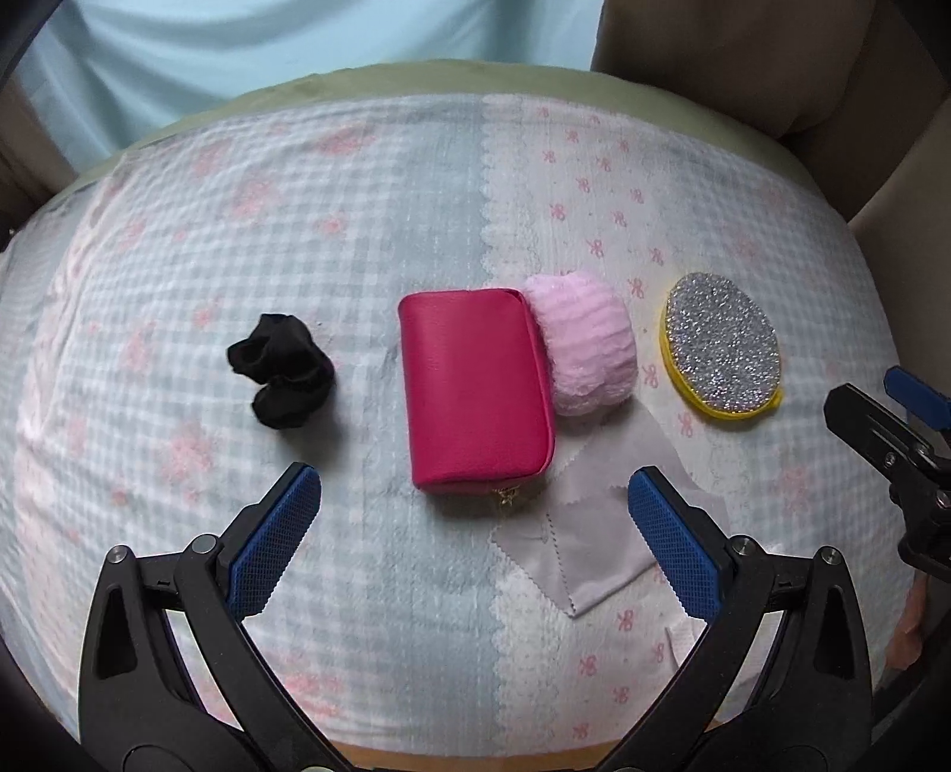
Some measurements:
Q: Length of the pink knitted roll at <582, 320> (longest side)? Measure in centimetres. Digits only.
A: 7.2
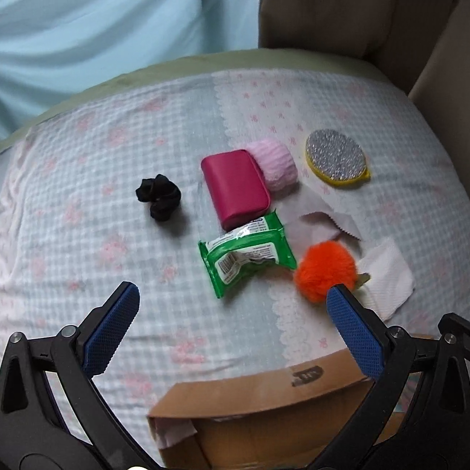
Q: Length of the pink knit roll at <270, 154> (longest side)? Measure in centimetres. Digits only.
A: 7.5
